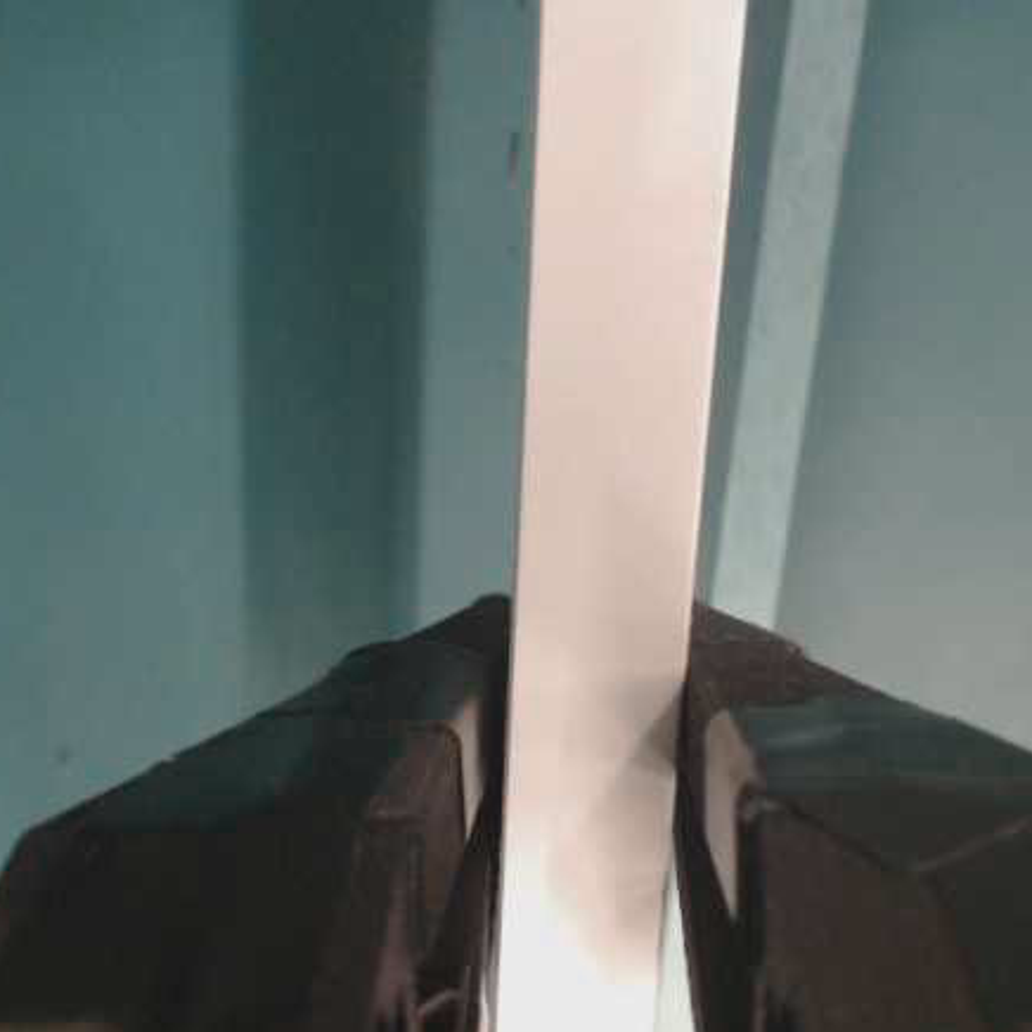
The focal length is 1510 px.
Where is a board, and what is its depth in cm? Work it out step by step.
Location: (630, 311)
Edge pixels: (518, 532), (698, 540)
Size in pixels = √((698 − 518)² + (540 − 532)²) = 180 px
Actual size ≈ 1.5 cm
Distance = focal length × actual size / size in pixels = 1510 × 1.5 / 180 = 12.6 cm
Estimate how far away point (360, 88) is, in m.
0.248
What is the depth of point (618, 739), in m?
0.128
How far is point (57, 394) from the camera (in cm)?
26.3
